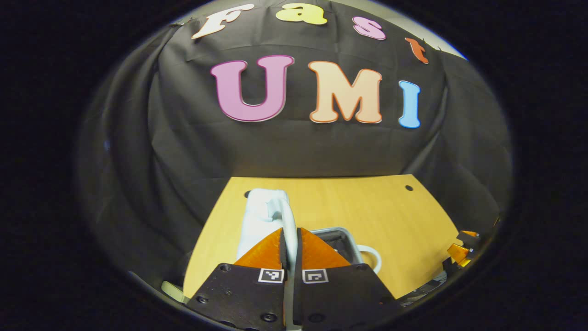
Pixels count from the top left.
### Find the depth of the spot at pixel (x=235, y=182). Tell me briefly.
Roughly 28.1 inches.

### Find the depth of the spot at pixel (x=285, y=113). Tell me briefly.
Roughly 21.6 inches.

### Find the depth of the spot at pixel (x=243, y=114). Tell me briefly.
Roughly 21.0 inches.

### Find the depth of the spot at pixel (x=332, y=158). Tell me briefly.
Roughly 27.1 inches.

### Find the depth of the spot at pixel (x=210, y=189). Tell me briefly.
Roughly 29.6 inches.

